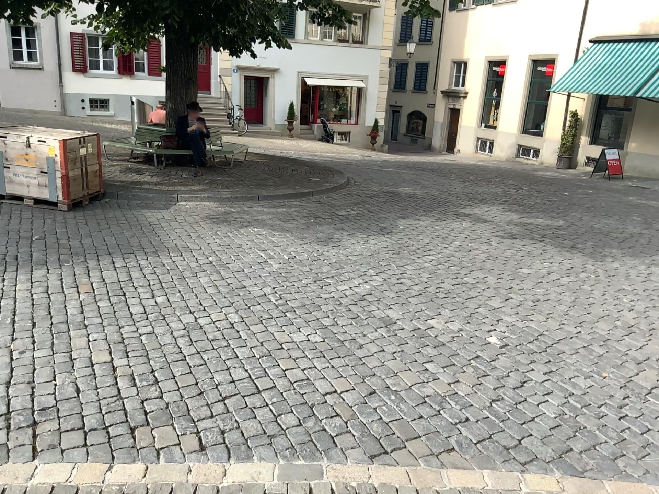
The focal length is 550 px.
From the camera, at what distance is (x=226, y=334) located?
173 inches

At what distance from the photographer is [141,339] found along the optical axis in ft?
13.8

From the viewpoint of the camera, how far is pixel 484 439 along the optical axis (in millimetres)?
3346

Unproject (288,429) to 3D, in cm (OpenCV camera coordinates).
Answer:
(-22, 110, 330)

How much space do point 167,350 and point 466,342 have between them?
2379 millimetres

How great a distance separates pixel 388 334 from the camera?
15.0 feet

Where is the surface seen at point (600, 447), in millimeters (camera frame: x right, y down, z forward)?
(1685, 1226, 3354)

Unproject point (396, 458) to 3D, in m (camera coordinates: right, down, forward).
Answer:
(0.41, 1.20, 3.13)

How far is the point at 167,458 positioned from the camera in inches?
118

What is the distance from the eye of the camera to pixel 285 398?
3.60 m

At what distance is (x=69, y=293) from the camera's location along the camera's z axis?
4.90m

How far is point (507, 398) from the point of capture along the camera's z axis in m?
3.78

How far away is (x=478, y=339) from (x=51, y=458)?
10.6ft

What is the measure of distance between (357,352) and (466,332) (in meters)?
1.06

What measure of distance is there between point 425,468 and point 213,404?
1.36 meters

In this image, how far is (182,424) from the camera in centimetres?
328

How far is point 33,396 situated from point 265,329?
1.75 m
